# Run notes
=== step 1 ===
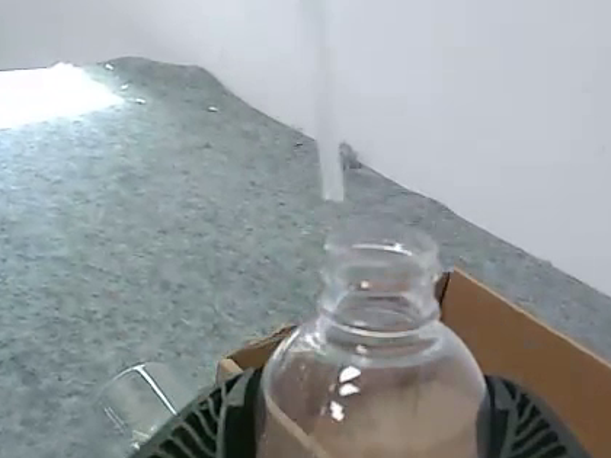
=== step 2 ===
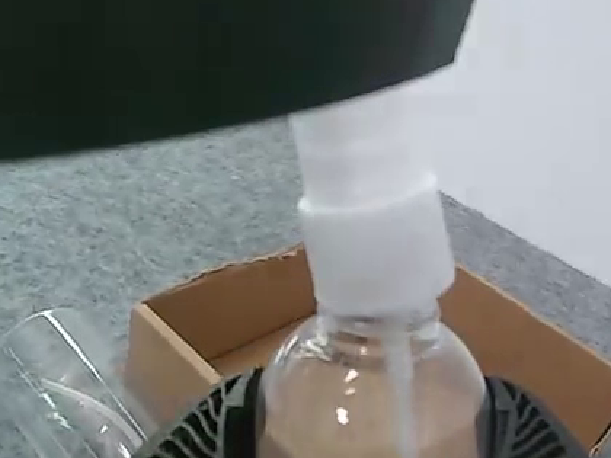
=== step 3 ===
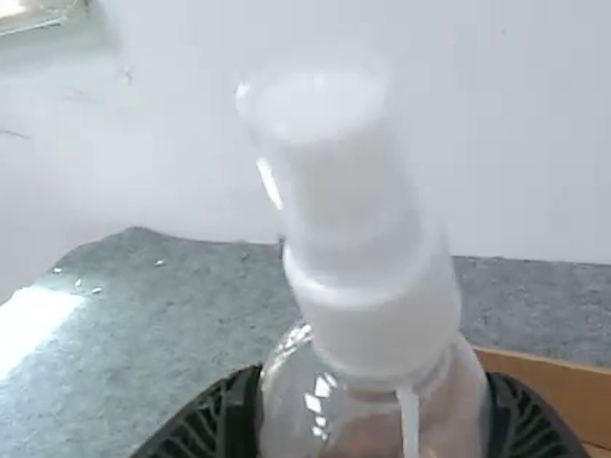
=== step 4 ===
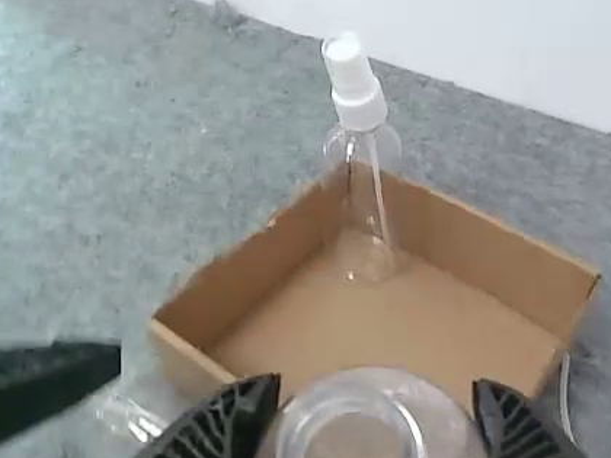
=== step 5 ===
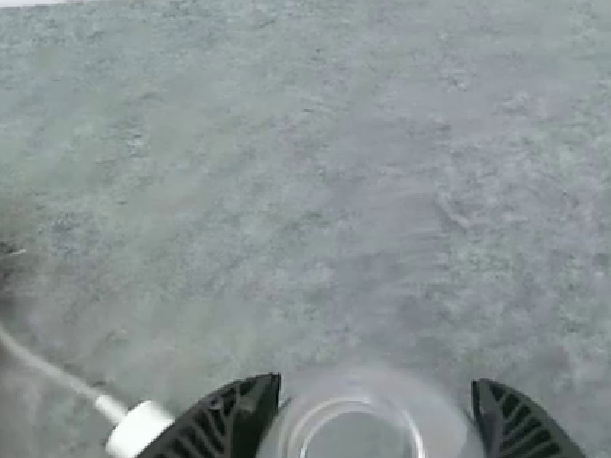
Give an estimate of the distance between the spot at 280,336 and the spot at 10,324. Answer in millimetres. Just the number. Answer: 116
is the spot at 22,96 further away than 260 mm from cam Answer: Yes.
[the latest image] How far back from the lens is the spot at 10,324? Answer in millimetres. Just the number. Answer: 300
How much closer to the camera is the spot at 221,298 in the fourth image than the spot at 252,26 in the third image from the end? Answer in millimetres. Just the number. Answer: 224
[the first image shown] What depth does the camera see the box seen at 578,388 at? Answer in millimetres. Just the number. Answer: 307
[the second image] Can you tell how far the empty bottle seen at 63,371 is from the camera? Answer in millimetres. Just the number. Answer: 287
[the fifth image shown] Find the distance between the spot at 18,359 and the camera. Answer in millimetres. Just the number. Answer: 290
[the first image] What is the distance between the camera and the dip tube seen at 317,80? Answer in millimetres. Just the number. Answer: 637
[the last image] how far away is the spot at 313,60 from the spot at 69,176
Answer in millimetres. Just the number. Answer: 155
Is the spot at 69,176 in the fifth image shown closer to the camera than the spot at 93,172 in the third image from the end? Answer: Yes.
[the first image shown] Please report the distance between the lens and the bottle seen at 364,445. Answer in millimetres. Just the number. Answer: 107
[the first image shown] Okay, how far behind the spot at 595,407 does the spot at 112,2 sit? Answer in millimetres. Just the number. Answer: 543
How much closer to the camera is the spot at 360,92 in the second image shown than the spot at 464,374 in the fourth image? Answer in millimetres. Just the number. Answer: 234
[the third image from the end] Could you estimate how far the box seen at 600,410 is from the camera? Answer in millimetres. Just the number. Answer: 322
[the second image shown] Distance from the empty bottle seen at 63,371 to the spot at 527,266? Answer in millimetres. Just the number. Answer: 314
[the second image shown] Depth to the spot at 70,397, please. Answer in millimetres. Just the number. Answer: 274
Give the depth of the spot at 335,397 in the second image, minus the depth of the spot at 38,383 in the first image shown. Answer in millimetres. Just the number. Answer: -201
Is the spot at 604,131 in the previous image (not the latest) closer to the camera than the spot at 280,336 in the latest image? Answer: No.
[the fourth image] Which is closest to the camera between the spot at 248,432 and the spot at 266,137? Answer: spot at 248,432
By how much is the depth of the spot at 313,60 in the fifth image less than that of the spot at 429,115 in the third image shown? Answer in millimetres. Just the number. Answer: 108
